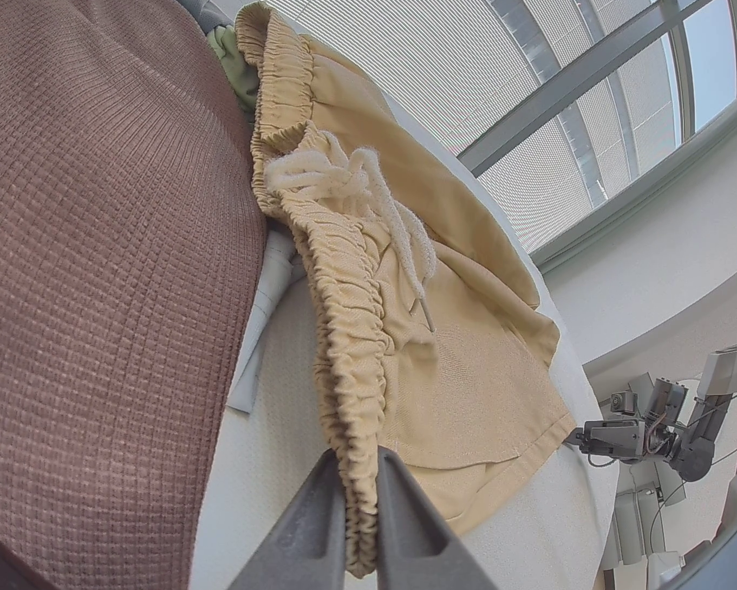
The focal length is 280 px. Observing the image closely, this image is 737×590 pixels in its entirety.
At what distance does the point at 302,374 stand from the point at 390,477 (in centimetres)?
5.9

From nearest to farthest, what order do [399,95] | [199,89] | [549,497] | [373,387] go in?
[373,387]
[199,89]
[549,497]
[399,95]

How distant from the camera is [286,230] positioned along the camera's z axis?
118mm

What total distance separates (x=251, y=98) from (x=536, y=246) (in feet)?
7.339

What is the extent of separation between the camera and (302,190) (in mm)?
106

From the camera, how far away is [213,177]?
94 millimetres

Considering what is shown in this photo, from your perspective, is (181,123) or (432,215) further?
(432,215)

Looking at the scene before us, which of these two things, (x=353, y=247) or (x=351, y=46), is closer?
(x=353, y=247)

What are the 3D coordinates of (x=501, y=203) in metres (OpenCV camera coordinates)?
(0.804, -0.555, 1.575)

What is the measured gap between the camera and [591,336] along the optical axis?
1.626 metres

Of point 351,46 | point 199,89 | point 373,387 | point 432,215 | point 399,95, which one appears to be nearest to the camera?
point 373,387

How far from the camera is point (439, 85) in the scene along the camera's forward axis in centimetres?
107.9

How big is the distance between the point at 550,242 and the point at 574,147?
0.691 metres

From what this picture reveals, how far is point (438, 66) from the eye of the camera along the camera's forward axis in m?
1.001

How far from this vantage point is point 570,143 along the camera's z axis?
125.9 cm

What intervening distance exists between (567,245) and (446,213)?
2053 millimetres

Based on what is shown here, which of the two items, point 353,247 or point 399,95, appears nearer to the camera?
point 353,247

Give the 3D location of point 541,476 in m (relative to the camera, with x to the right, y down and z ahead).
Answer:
(0.172, 0.176, 0.219)

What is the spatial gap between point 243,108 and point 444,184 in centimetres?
13.8

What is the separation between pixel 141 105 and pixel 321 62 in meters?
0.109

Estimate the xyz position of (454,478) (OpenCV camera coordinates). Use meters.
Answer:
(0.045, 0.094, 0.126)

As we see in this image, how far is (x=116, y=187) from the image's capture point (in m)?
0.055

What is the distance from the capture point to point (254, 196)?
0.371 feet
